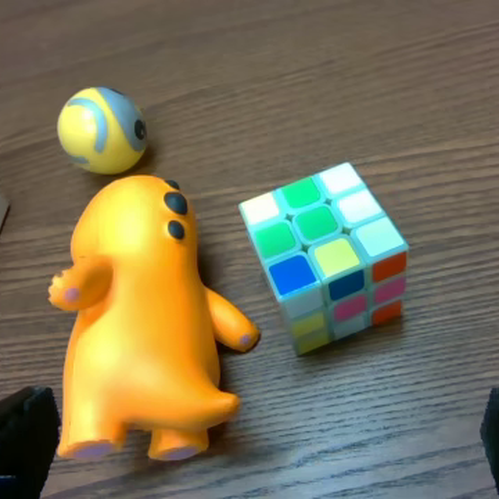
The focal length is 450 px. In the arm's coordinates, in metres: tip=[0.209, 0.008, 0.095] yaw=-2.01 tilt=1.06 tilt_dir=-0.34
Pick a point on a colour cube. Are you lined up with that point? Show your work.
Colour cube: pixel (329, 255)
Going straight down, the gripper lands at: (312, 488)
Offset right in the picture ≈ 0.015 m
Offset up in the picture ≈ 0.076 m
Picture right, in the arm's axes = (cos(yaw), sin(yaw)) = (cos(-2.01), sin(-2.01)) = (-0.425, -0.905)
Picture up, in the arm's axes = (-sin(yaw), cos(yaw)) = (0.905, -0.425)
Move = offset right × picture right + offset up × picture up = 0.015 × (-0.425, -0.905) + 0.076 × (0.905, -0.425) = (0.062, -0.046) m
Target = tip + move = (0.209, 0.008) + (0.062, -0.046) = (0.271, -0.038) m
Length of the move = √(0.062² + (-0.046)²) = 0.077 m
Lined up (within 0.02 m)? 0.077 ≥ 0.02, so no
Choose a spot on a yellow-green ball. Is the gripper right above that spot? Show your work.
Yellow-green ball: pixel (101, 130)
Going straight down, the gripper lands at: (312, 488)
Offset right in the picture ≈ -0.118 m
Offset up in the picture ≈ 0.197 m
Picture right, in the arm's axes = (cos(yaw), sin(yaw)) = (cos(-2.01), sin(-2.01)) = (-0.425, -0.905)
Picture up, in the arm's axes = (-sin(yaw), cos(yaw)) = (0.905, -0.425)
Move = offset right × picture right + offset up × picture up = -0.118 × (-0.425, -0.905) + 0.197 × (0.905, -0.425) = (0.228, 0.023) m
Target = tip + move = (0.209, 0.008) + (0.228, 0.023) = (0.437, 0.031) m
Length of the move = √(0.228² + 0.023²) = 0.229 m
Lined up (within 0.02 m)? 0.229 ≥ 0.02, so no
